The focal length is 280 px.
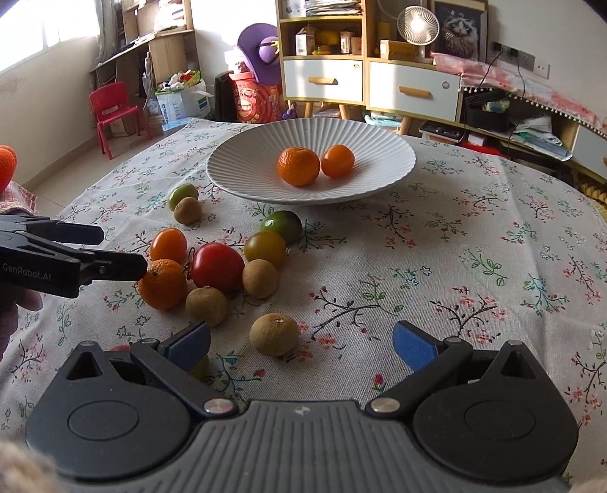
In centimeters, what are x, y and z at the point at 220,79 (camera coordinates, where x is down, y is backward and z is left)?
(-89.4, -116.9, 40.1)

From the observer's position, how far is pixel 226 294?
19.0cm

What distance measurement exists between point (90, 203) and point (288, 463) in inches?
16.98

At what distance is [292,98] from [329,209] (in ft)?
3.639

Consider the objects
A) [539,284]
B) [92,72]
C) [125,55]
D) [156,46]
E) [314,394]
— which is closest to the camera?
[314,394]

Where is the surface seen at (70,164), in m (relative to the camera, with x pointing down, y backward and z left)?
(-0.748, -1.596, 1.841)

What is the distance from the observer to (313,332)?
0.164 metres

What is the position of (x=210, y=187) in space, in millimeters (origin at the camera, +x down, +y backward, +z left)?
(-81, -304, 103)

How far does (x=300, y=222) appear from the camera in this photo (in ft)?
0.723

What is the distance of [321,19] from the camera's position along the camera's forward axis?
32.90 inches

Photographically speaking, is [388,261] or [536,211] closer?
[388,261]

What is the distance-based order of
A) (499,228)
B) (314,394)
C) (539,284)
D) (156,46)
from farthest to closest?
(156,46) > (499,228) > (539,284) > (314,394)

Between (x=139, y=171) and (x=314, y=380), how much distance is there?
1.317ft

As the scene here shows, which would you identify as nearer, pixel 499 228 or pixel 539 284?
pixel 539 284

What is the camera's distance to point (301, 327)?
0.555ft

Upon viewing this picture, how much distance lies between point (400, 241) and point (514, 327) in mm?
113

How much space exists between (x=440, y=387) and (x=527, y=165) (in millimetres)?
1247

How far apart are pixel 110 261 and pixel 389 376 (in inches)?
6.85

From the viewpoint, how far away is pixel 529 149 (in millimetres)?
775

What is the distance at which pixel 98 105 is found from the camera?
4.442 ft

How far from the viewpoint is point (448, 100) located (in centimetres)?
84.2

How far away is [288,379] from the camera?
0.472ft

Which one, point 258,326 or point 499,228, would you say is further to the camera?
point 499,228
